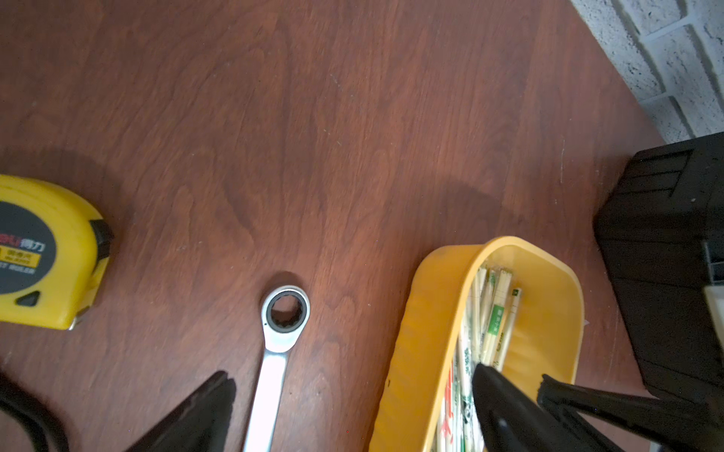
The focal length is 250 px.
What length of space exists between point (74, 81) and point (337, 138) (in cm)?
13.9

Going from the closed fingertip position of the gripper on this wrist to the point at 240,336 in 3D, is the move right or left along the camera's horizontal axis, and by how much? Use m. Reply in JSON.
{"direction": "left", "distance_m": 0.075}

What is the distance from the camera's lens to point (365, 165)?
197 millimetres

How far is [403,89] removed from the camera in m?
0.212

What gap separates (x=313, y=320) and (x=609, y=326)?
0.484 m

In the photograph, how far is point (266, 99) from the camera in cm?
16.4

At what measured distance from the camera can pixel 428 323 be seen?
0.178m

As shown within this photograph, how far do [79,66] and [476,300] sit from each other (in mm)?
302

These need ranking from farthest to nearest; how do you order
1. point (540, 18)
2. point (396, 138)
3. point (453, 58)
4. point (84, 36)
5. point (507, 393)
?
point (540, 18) → point (453, 58) → point (396, 138) → point (84, 36) → point (507, 393)

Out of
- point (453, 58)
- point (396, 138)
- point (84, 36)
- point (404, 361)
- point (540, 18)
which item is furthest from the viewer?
point (540, 18)

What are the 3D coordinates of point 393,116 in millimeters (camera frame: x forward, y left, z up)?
(208, -30, 87)

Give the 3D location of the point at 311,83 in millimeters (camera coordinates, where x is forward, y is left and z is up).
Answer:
(177, 32, 96)

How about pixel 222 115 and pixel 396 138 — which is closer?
pixel 222 115

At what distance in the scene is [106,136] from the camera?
0.130m

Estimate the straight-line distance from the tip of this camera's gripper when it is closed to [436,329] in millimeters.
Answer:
90

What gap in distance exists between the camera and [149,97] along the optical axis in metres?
0.138

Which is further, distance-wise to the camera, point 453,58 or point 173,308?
point 453,58

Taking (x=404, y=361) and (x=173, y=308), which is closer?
(x=173, y=308)

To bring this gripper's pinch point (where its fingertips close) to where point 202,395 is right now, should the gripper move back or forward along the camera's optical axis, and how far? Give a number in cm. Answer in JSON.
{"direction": "back", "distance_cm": 1.9}

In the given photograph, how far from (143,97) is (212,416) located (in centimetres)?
15.2

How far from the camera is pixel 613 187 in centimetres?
38.7

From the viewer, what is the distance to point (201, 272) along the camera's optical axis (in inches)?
5.92

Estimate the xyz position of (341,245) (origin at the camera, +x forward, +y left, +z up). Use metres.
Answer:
(0.190, 0.012, -0.012)

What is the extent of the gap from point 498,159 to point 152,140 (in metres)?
0.293

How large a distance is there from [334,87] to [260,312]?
156mm

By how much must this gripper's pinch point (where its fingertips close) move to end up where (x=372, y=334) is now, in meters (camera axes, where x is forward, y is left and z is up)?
(0.108, -0.011, -0.029)

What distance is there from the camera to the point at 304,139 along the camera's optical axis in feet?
0.577
